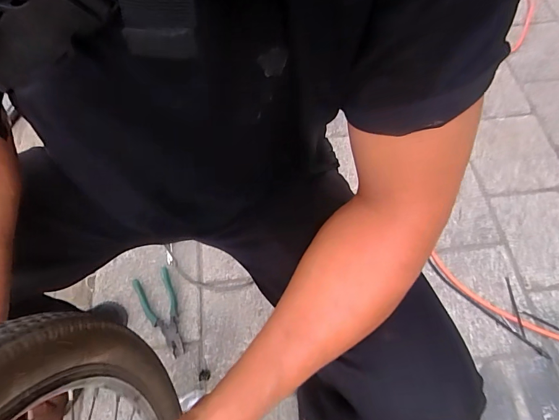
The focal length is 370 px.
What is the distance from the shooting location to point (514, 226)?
0.909 m

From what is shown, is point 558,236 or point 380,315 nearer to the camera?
point 380,315

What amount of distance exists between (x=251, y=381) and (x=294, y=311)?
0.064 metres

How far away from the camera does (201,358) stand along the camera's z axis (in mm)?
789

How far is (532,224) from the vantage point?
2.961 feet

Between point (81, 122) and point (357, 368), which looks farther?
point (357, 368)

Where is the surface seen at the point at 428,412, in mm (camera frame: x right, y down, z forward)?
(121, 165, 299)

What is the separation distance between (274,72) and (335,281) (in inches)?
6.57

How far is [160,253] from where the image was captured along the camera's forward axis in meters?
0.896

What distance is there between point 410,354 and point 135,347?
0.273 meters

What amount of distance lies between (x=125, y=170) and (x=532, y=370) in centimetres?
88.3

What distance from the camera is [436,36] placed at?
0.200 metres

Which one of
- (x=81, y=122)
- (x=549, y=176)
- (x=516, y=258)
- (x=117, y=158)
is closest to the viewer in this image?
(x=81, y=122)

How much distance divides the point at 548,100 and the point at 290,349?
1196mm

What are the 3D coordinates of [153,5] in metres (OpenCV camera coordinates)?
(-0.051, -0.082, 0.147)

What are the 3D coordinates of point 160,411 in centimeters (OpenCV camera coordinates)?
(-14.9, 25.2, 45.7)

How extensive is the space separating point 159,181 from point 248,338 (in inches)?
22.44

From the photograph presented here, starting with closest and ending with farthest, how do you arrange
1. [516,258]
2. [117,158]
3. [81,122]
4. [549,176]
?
[81,122], [117,158], [516,258], [549,176]

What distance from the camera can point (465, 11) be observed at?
0.186 m

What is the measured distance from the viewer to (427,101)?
24.1 cm

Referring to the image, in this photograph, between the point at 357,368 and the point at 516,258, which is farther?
the point at 516,258

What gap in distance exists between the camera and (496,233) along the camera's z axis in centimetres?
89.3

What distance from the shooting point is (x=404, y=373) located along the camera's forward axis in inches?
12.03
